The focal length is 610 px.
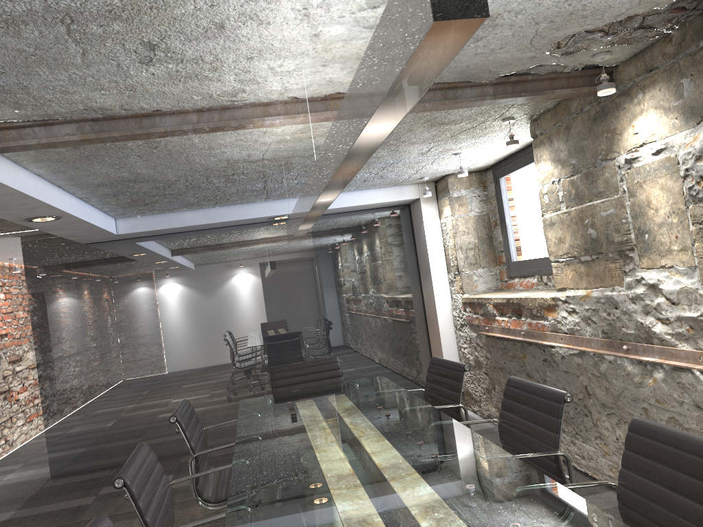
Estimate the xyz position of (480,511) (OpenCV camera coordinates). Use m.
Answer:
(0.33, 0.63, 1.54)

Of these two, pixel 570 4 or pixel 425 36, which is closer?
pixel 425 36

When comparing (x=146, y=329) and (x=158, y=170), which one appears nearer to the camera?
(x=158, y=170)

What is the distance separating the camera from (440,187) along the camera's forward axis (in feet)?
18.2

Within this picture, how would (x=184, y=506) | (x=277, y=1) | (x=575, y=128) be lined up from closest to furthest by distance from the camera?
(x=277, y=1)
(x=575, y=128)
(x=184, y=506)

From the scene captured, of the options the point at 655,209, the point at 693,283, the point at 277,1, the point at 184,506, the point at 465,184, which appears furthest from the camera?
the point at 465,184

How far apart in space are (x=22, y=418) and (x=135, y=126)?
3.49 meters

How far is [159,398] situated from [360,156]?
4690 millimetres

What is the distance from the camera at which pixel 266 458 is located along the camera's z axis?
232 cm

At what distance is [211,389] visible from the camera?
563cm

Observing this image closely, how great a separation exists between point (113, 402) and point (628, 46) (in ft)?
16.1

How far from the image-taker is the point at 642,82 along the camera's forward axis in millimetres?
2656

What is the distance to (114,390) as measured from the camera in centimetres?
550

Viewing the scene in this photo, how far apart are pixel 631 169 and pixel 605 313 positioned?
2.54 ft

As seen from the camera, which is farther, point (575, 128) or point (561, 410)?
point (575, 128)

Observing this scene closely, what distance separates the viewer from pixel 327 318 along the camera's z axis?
19.1 ft

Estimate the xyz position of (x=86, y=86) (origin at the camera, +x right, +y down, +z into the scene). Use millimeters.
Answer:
(-940, -629, 2157)

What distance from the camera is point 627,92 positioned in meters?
2.77

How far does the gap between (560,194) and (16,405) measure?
4383mm

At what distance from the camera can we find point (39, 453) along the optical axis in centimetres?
519

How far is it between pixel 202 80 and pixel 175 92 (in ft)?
0.51

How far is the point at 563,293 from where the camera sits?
3.59 meters

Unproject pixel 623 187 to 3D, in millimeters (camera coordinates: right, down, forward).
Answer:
(1289, -360, 2889)
